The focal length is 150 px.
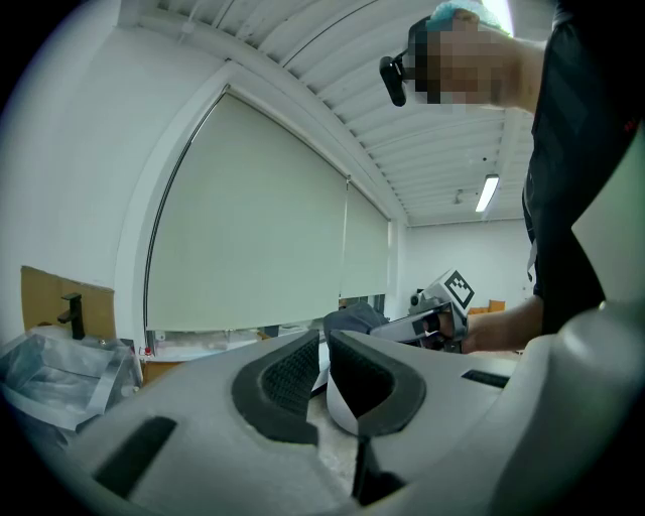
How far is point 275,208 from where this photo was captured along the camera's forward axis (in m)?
1.239

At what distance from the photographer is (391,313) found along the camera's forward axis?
9.460 ft

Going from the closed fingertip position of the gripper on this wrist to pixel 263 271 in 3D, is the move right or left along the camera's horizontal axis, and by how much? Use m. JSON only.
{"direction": "left", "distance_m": 0.456}

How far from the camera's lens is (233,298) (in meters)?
0.904

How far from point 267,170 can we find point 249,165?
0.557 ft

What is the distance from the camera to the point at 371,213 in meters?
2.788

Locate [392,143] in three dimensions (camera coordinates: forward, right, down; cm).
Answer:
(181.3, 99.4, -156.0)

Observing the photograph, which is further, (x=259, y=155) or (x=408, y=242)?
(x=408, y=242)

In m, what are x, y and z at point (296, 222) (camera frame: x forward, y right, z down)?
(1.398, -0.247, -0.279)

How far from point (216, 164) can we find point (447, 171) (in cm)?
315.1

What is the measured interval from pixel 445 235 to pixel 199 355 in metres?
4.818

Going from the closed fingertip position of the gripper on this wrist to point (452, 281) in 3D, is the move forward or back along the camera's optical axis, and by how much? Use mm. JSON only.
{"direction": "forward", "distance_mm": 86}

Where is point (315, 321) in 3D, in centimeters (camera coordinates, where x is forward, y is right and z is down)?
(142.7, -7.2, 69.2)

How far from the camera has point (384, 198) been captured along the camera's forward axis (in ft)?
9.408

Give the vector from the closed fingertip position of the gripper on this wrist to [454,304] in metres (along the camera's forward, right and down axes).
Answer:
(0.067, 0.183, 0.024)

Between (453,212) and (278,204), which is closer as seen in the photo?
(278,204)

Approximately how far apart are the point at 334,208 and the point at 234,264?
1.356 metres

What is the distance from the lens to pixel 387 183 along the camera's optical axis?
2.746m

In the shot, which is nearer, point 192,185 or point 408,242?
point 192,185

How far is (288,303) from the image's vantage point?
48.18 inches

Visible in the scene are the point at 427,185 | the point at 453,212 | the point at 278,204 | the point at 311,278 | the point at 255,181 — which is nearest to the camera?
the point at 255,181

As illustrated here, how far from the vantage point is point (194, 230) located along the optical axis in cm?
76.4

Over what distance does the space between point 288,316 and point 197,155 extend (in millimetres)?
1412

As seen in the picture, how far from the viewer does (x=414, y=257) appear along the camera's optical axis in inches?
139.37

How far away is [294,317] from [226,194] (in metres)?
1.118

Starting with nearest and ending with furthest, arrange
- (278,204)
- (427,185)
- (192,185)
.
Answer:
(192,185)
(278,204)
(427,185)

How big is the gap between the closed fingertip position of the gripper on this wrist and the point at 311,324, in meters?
1.428
